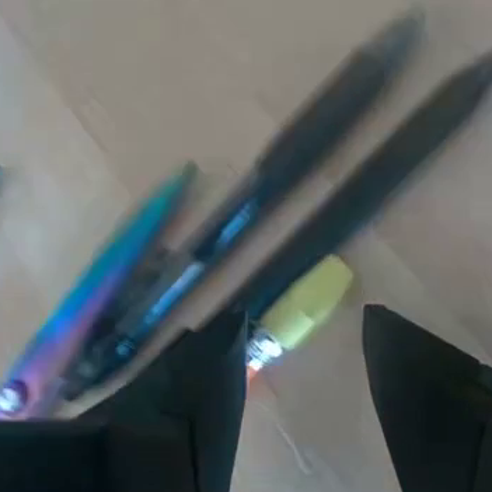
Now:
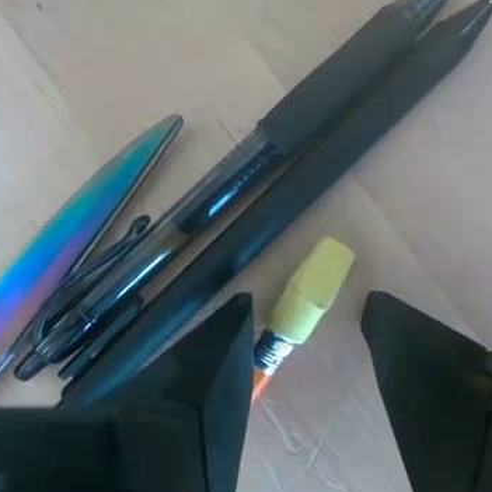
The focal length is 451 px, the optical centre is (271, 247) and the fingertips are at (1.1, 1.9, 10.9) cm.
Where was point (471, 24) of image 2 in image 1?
[481, 78]
